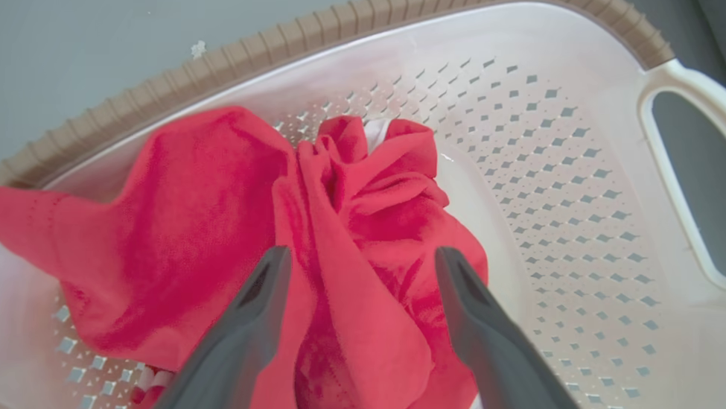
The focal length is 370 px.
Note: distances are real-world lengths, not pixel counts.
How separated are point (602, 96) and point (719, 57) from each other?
0.230m

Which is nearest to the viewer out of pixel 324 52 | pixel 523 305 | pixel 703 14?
pixel 324 52

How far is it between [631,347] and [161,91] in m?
0.242

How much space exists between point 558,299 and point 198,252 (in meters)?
0.207

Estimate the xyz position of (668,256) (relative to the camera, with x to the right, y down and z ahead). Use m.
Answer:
(0.140, 0.024, 0.160)

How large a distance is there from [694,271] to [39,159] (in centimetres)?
25.4

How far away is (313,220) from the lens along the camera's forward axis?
11.8cm

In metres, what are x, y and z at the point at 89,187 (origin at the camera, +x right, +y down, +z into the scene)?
(-0.095, -0.006, 0.126)

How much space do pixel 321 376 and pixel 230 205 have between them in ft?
0.234

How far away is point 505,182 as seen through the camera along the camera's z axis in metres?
0.229

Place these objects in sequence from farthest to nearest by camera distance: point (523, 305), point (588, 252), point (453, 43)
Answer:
point (523, 305), point (588, 252), point (453, 43)

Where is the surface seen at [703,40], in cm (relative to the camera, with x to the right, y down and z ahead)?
(28.2, -13.6, 28.4)

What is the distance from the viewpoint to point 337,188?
0.136m

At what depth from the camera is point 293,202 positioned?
122mm

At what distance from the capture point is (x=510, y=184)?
0.741 ft

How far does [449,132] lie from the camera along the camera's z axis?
0.234 meters

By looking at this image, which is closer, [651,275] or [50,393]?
[50,393]

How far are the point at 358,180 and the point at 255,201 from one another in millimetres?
39

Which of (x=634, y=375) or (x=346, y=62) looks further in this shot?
(x=634, y=375)

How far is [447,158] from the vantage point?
253 mm

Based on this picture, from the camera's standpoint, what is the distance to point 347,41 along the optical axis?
138 mm

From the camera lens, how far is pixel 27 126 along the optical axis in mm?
244

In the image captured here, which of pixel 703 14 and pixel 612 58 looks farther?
pixel 703 14
